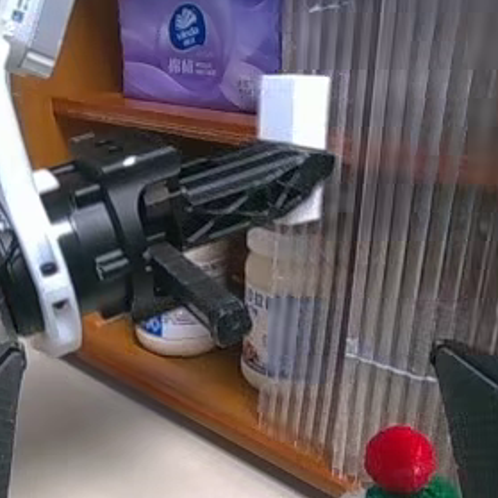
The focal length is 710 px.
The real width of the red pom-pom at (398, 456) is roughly 1.4 cm.
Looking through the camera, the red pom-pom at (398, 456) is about 14.6 cm away.
